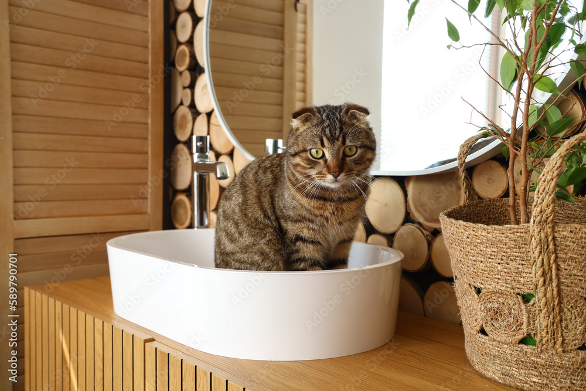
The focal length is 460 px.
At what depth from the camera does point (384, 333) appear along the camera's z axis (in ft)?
3.03

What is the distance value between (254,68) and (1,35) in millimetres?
794

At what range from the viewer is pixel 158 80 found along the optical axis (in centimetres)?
179

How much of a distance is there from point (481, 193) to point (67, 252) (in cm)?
136

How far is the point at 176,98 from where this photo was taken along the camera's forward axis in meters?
1.83

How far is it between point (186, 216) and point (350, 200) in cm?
97

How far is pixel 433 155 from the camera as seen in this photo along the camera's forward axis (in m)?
1.06

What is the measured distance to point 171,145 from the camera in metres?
1.87

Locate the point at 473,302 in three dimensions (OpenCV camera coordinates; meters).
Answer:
(0.30, 0.18, 0.75)

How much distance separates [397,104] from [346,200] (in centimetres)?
29

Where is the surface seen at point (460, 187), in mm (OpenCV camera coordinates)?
(383, -17, 1041)

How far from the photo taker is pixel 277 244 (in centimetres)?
102

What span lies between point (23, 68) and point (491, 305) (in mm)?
1525

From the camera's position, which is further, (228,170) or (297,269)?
(228,170)

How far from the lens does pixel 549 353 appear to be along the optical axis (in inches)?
25.9

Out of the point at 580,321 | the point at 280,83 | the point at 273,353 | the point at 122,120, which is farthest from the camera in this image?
the point at 122,120

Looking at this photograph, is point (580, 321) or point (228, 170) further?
point (228, 170)

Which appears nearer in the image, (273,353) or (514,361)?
(514,361)

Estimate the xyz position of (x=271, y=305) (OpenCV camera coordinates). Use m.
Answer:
(-0.04, 0.20, 0.83)

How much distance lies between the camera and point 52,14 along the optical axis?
4.99ft

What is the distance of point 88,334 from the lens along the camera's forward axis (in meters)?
1.11

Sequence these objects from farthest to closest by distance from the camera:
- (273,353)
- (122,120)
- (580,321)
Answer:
(122,120) → (273,353) → (580,321)

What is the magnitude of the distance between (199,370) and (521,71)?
2.43ft
